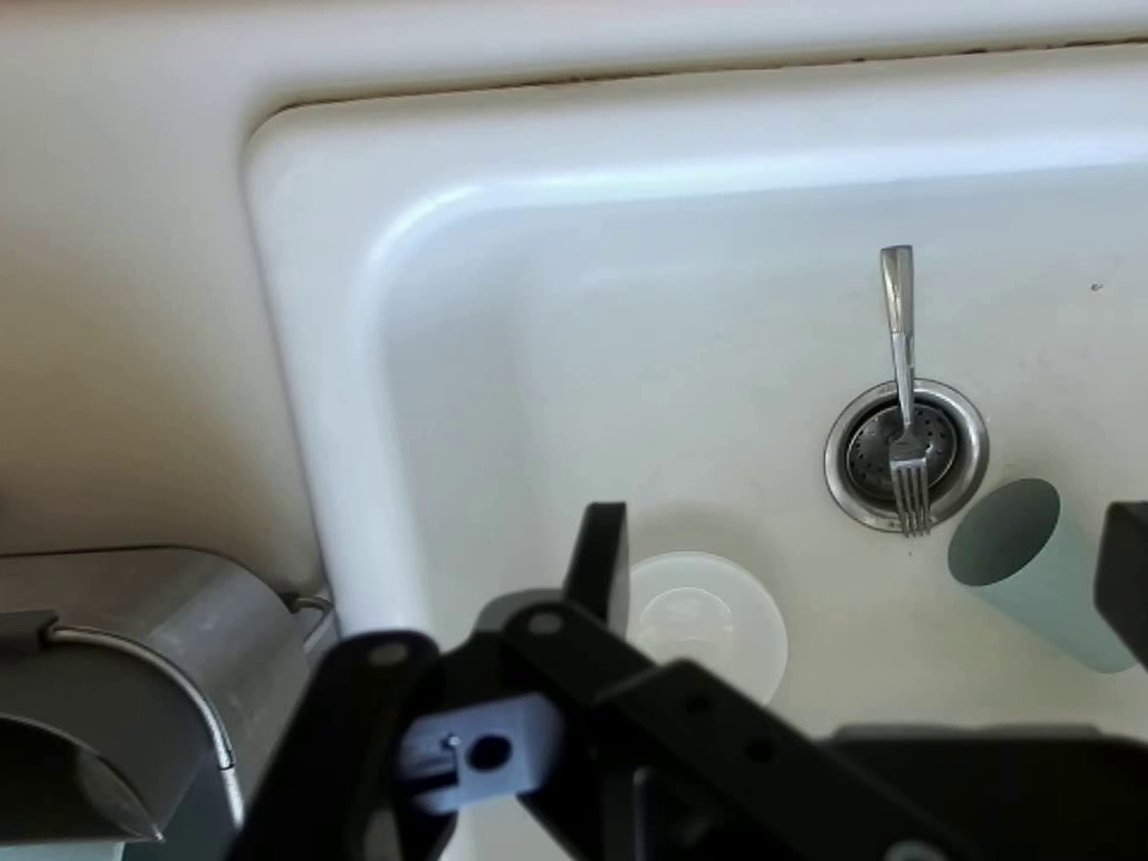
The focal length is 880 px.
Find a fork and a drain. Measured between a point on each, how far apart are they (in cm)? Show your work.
Fork: pixel (910, 446), depth ≈ 58.9 cm
Drain: pixel (947, 416), depth ≈ 58.2 cm
Difference in the image plane ≈ 3.0 cm
Depth difference = 58.9 - 58.2 = 0.7 cm
Total distance = √(difference in the image plane² + depth difference²) = √(3.0² + 0.7²) = 3.1 cm
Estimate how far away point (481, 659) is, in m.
0.115
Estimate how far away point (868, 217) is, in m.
0.537
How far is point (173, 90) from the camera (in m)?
0.361
